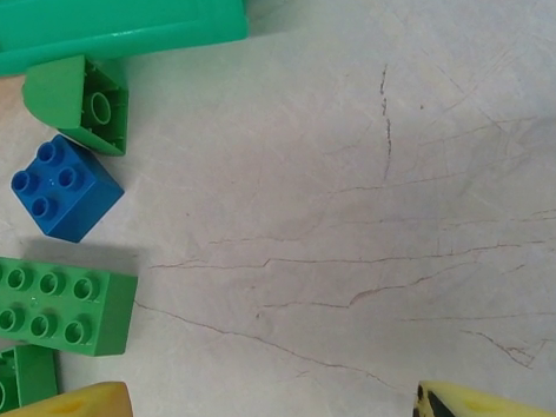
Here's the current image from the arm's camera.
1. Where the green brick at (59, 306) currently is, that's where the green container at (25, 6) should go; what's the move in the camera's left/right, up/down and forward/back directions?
1.4 cm right; 11.6 cm down; 0.1 cm back.
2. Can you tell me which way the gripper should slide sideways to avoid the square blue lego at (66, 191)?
Right.
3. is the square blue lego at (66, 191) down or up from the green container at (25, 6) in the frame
Down.
